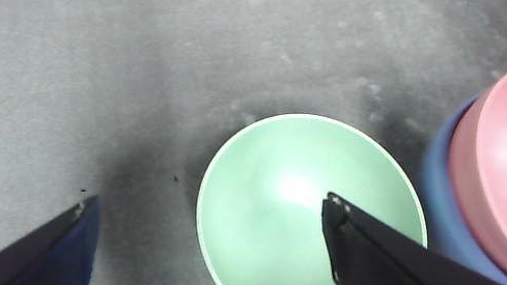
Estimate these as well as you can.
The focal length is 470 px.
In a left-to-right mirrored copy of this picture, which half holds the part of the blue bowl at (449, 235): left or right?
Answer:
left
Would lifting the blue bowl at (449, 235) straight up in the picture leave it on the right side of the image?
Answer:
yes
